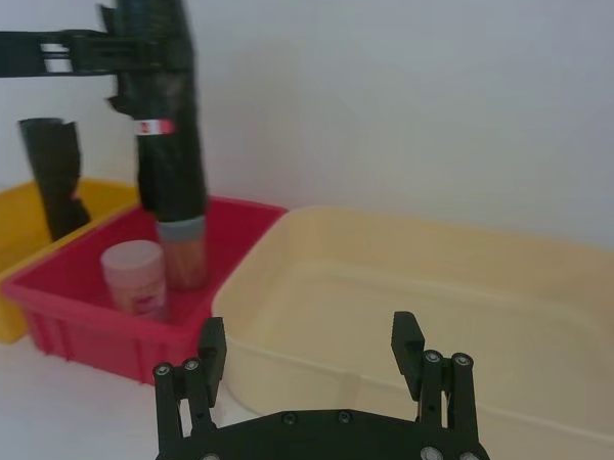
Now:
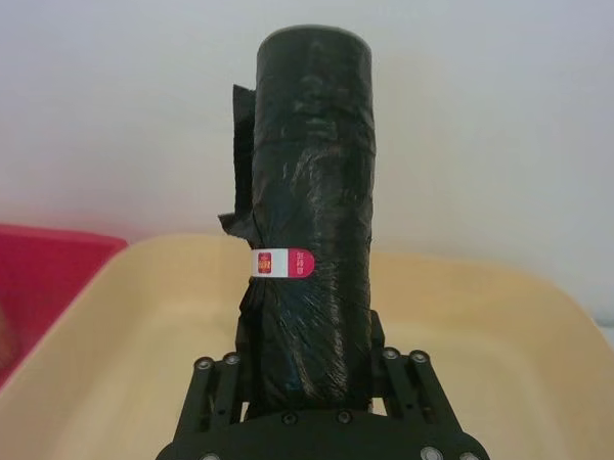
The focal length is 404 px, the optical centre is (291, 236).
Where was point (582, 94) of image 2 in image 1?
out of view
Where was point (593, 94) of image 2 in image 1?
out of view
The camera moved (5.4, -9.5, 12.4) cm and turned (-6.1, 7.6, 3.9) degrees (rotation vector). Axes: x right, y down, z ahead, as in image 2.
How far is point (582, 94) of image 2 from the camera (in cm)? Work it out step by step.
Match in image 1: out of view, so can't triangulate
Depth by eye ≈ 27.1 cm
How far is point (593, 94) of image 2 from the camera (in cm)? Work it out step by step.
Match in image 1: out of view, so can't triangulate
Depth by eye ≈ 27.0 cm
